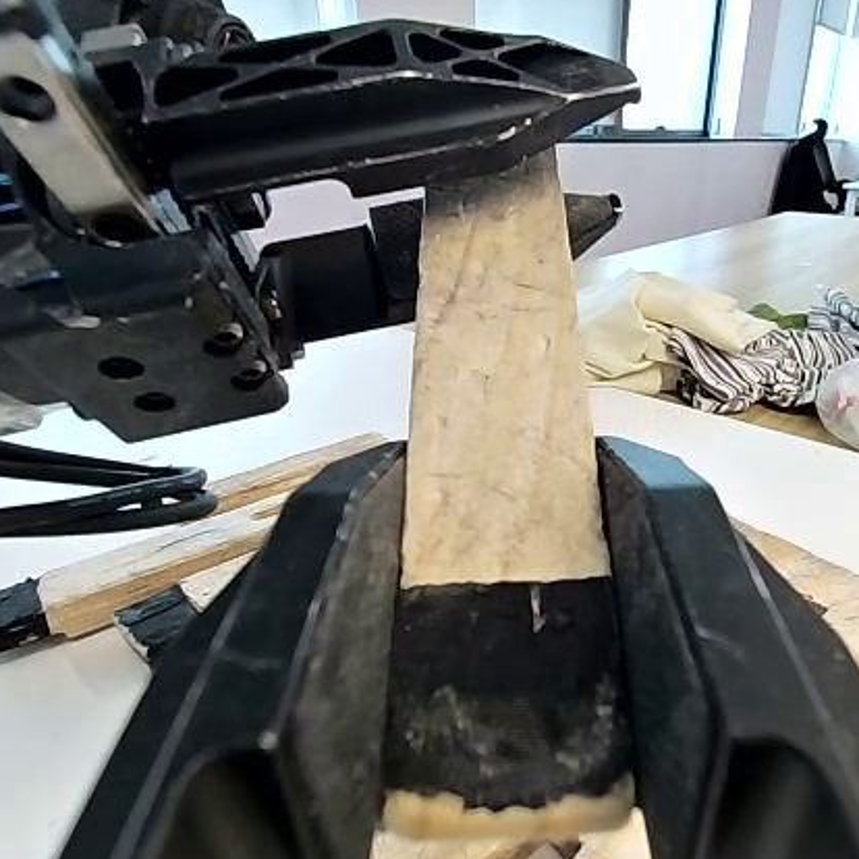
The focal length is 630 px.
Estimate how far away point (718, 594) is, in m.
0.062
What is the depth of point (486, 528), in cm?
9.0
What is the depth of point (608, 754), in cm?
7.4
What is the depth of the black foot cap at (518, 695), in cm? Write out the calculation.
Real size ≈ 2.8 cm
Opposite edges: (391, 699), (621, 692)
Size in pixels = √((621 − 391)² + (699 − 692)²) = 230 px
Distance from the camera = focal length × real size ÷ size in pixels = 630 × 2.8 ÷ 230 = 7.7 cm
